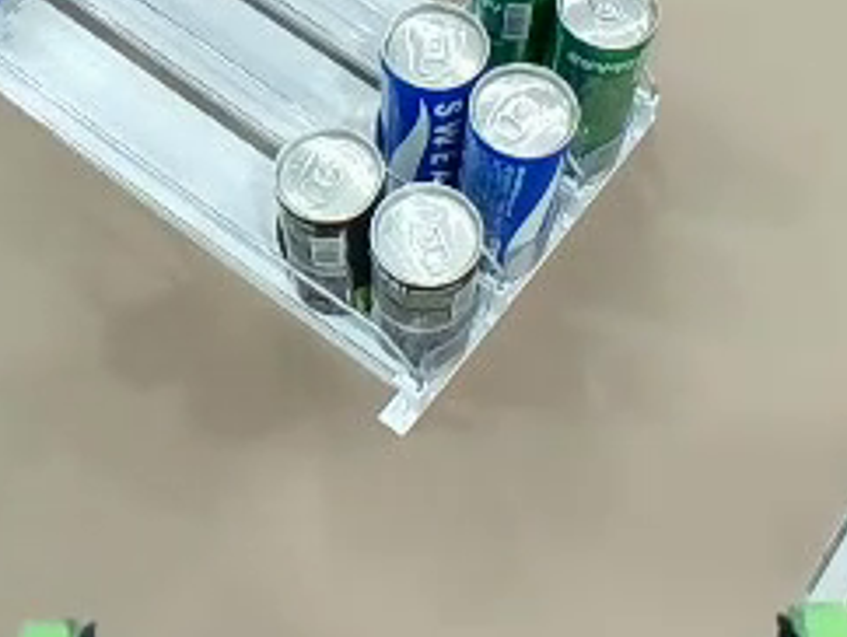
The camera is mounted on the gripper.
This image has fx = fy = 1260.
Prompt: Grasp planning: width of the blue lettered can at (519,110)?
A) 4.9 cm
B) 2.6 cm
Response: A) 4.9 cm

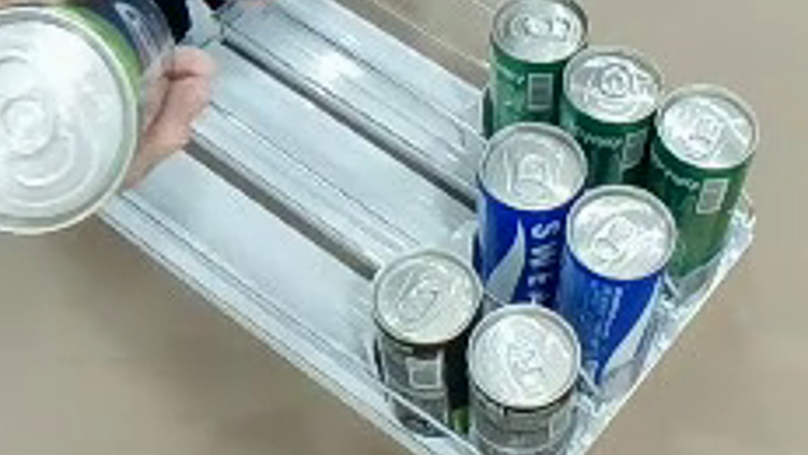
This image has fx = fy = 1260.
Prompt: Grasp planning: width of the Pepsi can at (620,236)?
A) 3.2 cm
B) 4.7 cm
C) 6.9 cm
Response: B) 4.7 cm

